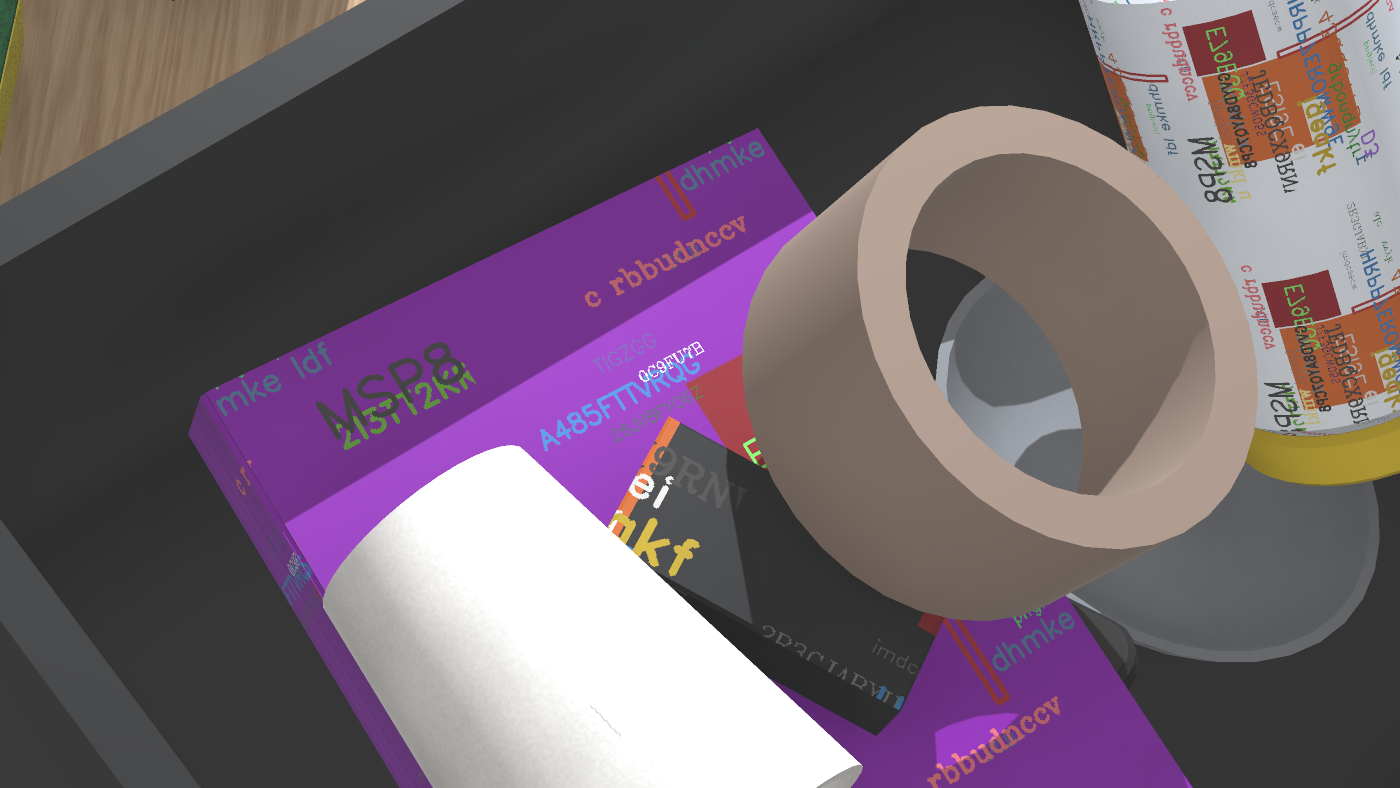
range to the box seen at [770, 580]:
0.53 m
pixel [986, 614] depth from viewpoint:
0.54 m
viewer distance to pixel [1190, 195]:
0.60 m
measured depth of pixel [1001, 705]:
0.57 m
pixel [311, 273] camera depth:
0.59 m
lens-to-pixel [543, 237] distance:
0.57 m
